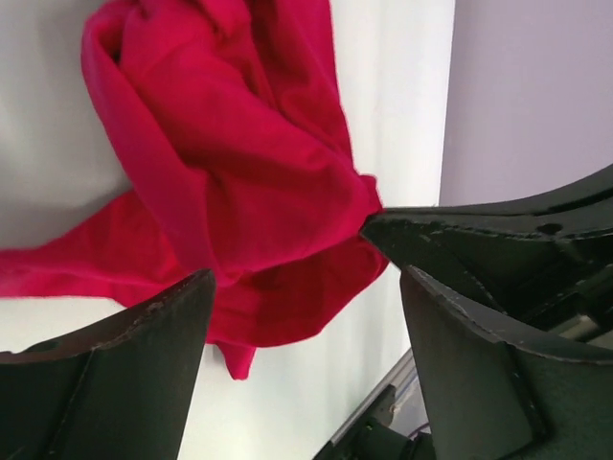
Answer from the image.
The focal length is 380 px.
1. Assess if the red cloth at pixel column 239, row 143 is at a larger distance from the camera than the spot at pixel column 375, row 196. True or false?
False.
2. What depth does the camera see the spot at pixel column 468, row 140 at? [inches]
25.1 in.
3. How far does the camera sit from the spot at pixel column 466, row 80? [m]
About 0.620 m.
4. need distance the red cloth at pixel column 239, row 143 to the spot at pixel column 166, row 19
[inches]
The distance is about 2.2 in.
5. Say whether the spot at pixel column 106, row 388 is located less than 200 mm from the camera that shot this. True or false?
True.
